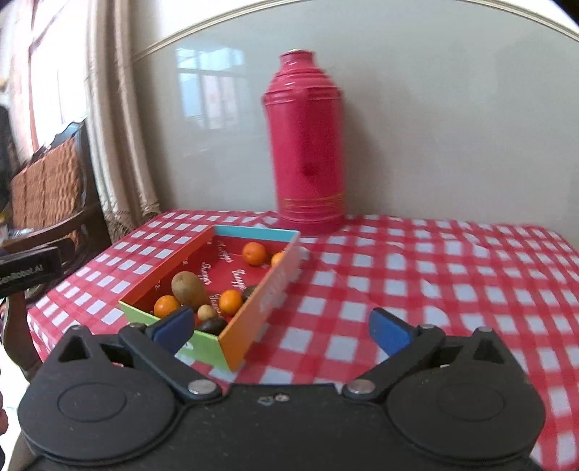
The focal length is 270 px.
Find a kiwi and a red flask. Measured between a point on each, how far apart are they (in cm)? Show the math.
Kiwi: at (187, 288), depth ≈ 32.9 cm
Red flask: at (302, 102), depth ≈ 38.4 cm
Offset in the image plane ≈ 32.1 cm
Depth offset = 38.4 - 32.9 = 5.5 cm
Straight-line distance = sqrt(offset in the image plane^2 + depth offset^2) = sqrt(32.1^2 + 5.5^2) = 32.6 cm
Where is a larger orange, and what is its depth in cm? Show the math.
Pixel: (254, 252)
Edges: (241, 254), (266, 254)
Span in the image = 266 - 241 = 25 px
Physical span ≈ 4.1 cm
Depth = focal length * physical span / span in the image = 270 * 4.1 / 25 = 44.3 cm
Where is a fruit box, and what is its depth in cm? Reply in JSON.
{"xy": [212, 254], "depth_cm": 47.8}
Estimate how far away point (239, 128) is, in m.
0.635
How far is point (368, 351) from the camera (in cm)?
26.9
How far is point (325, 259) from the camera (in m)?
0.447
